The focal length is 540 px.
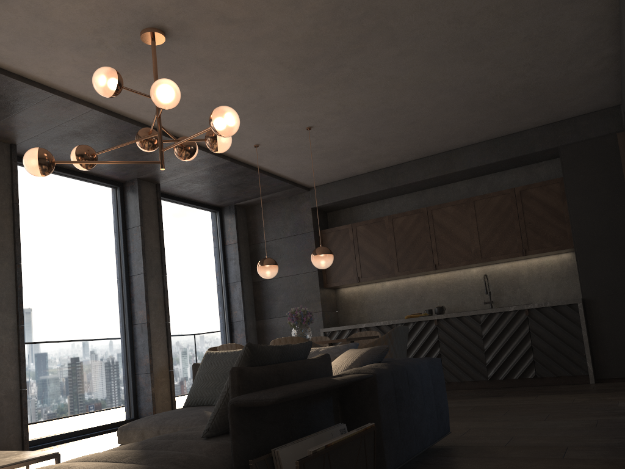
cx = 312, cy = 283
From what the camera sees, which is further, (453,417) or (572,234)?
(572,234)

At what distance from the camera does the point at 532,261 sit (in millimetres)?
6884

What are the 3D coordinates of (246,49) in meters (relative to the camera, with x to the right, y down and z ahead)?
(-0.51, -1.82, 4.17)

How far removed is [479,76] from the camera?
501 cm

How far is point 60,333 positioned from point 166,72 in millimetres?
3072

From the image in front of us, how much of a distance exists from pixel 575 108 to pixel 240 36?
158 inches

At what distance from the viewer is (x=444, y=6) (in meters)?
3.88

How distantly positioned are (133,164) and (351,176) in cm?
301

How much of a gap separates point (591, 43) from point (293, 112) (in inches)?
107

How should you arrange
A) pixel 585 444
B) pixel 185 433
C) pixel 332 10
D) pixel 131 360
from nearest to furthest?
pixel 185 433
pixel 585 444
pixel 332 10
pixel 131 360

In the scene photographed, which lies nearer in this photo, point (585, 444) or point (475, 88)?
point (585, 444)

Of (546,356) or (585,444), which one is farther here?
(546,356)

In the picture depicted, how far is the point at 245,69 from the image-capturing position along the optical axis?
4467mm

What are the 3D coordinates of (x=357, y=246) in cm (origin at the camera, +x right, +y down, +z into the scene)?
(65, -54, 775)

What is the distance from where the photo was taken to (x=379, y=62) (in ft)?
15.0

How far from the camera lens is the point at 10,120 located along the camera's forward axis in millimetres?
4842

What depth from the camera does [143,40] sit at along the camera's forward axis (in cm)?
387

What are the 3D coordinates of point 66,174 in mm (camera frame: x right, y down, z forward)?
(-2801, -1246, 6131)

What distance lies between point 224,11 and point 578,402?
4303mm

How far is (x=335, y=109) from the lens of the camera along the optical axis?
541 centimetres

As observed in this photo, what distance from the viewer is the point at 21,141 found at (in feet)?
17.4

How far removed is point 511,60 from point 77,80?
12.1 ft

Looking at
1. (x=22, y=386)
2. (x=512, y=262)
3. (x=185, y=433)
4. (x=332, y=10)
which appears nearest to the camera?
(x=185, y=433)
